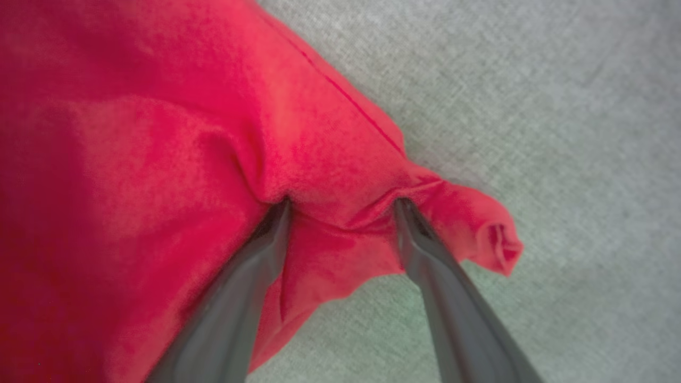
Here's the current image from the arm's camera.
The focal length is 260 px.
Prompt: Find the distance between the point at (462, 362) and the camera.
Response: The camera is 5.7 cm from the point at (462, 362).

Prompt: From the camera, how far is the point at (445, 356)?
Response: Estimated at 6.2 cm.

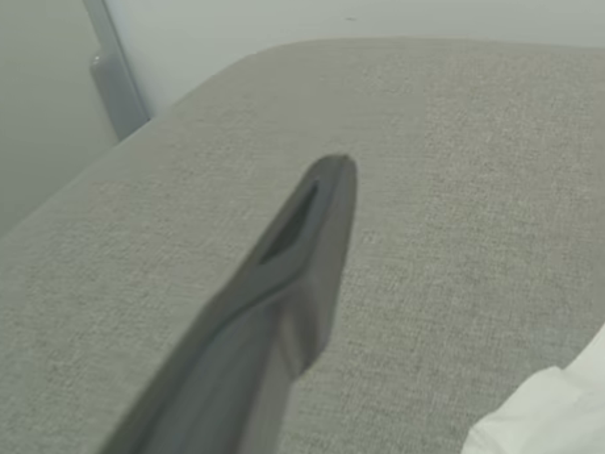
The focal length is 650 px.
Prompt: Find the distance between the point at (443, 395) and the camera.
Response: The camera is 24.1 cm from the point at (443, 395).

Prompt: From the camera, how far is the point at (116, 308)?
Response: Estimated at 33.0 cm.

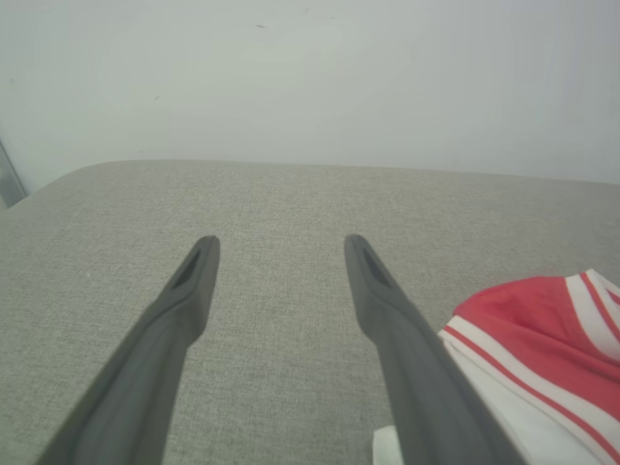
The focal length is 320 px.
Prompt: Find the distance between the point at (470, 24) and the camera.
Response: The camera is 49.3 cm from the point at (470, 24).

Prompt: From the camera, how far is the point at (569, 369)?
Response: Estimated at 17.5 cm.

